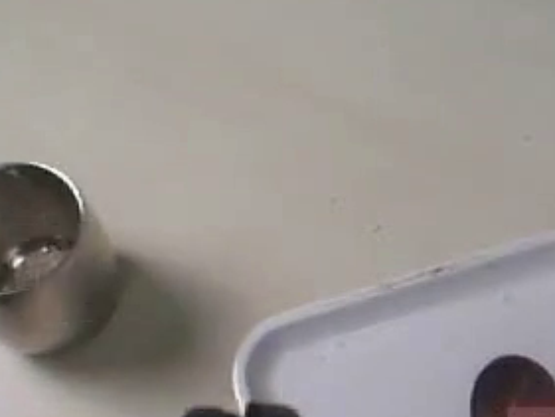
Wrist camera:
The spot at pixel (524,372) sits 16.9 in from the camera.
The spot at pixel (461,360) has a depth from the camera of 17.9 in.
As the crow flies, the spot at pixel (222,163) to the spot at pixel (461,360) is 6.5 in.
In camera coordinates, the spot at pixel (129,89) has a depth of 21.8 in.
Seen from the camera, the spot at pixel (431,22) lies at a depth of 21.9 in.
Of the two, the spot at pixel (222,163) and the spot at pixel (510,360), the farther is the spot at pixel (222,163).
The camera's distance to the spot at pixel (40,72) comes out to 22.3 in.
